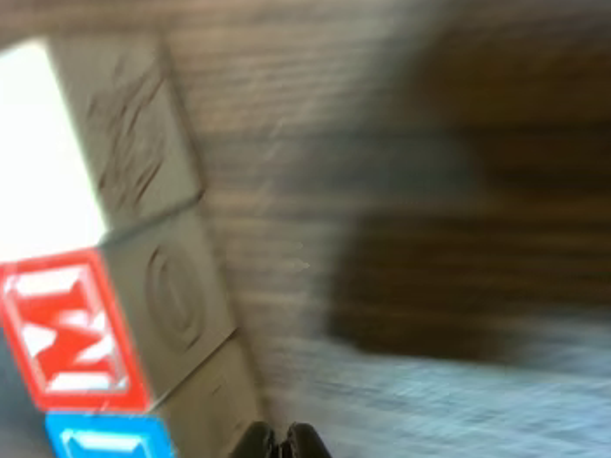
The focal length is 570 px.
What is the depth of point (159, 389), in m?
0.097
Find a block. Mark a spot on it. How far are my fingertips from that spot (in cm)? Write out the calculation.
Where the fingertips would meet: at (275, 456), depth: about 9.5 cm
Block: at (56, 119), depth: about 8.4 cm
Forward = object depth - fingertip depth = 8.4 - 9.5 = -1.1 cm
Right of the fingertips: about -3.3 cm
Down from the fingertips: about -5.4 cm
Total distance = sqrt(forward^2 + right^2 + down^2) = sqrt((-1.1)^2 + (-3.3)^2 + (-5.4)^2) = 6.4 cm
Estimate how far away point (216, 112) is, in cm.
10.5
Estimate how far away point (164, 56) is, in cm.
10.6
